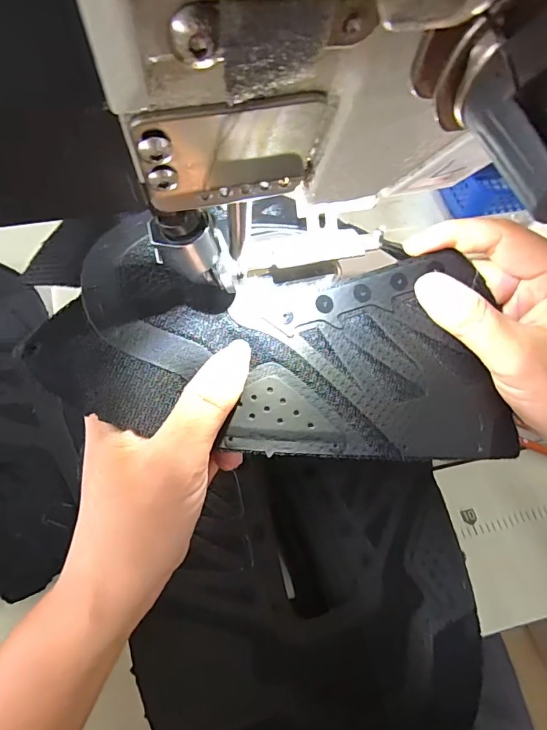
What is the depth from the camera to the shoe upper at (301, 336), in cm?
19.5
